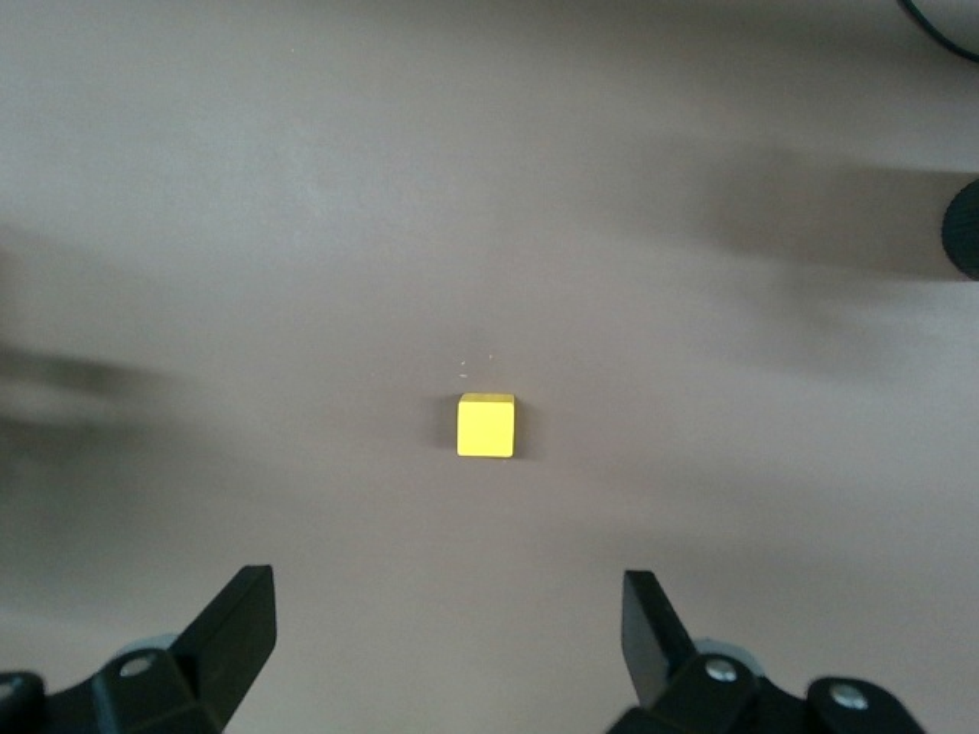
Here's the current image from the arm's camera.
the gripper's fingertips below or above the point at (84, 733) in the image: above
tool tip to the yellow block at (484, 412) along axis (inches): 14.2
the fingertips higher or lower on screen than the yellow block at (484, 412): lower
